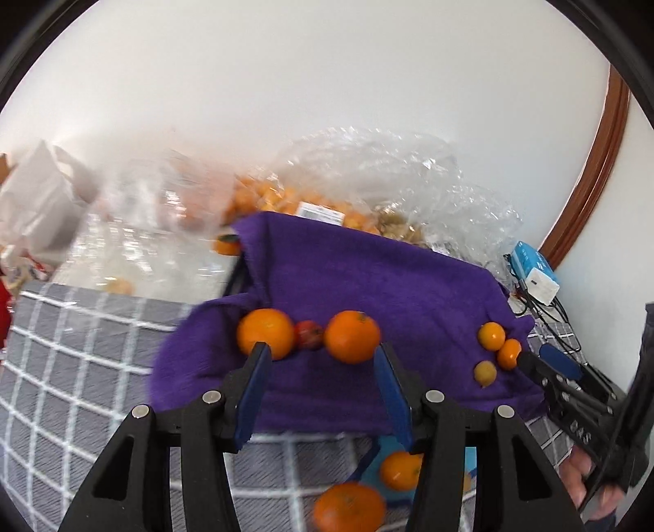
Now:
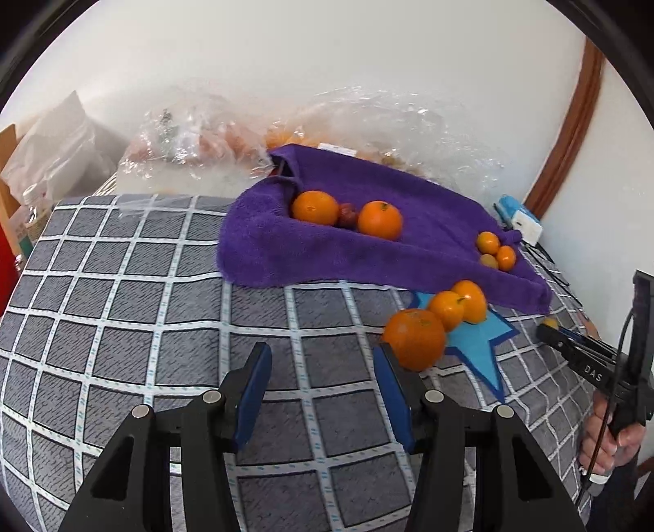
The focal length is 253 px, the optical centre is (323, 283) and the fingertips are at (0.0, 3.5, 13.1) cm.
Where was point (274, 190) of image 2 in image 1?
[214, 317]
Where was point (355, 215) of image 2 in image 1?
[319, 336]
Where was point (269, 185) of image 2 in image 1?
[209, 309]
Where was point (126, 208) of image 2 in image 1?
[79, 310]
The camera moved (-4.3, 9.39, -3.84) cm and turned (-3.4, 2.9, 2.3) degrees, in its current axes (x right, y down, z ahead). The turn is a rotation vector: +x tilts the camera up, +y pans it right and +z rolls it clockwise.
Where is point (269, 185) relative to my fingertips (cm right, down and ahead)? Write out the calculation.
In image 1: (209, 309)
Lens distortion: too large to triangulate
Estimated depth ≈ 18.9 cm
Right of the camera ≈ -4.3 cm
Down from the camera ≈ -7.9 cm
Offset = (right, down, depth) - fingertips = (-4.3, -7.9, 18.9) - (0.0, 3.5, 13.1) = (-4.3, -11.4, 5.8) cm
Would closing now pinch that exact spot? no
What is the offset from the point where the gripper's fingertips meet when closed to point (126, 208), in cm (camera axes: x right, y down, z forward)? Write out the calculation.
In image 1: (79, 310)
Lens distortion: too large to triangulate
Estimated depth ≈ 17.3 cm
Right of the camera ≈ -18.3 cm
Down from the camera ≈ -7.0 cm
Offset = (right, down, depth) - fingertips = (-18.3, -7.0, 17.3) - (0.0, 3.5, 13.1) = (-18.3, -10.5, 4.2) cm
Would closing now pinch that exact spot? no
